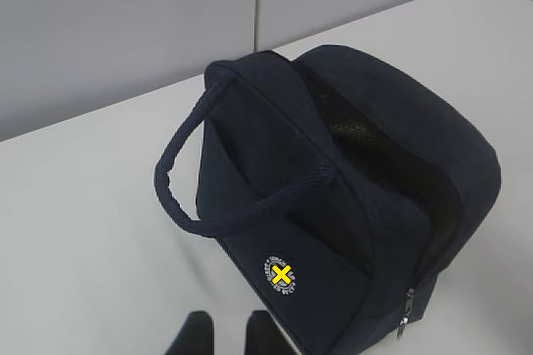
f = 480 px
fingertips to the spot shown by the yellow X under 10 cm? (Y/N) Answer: N
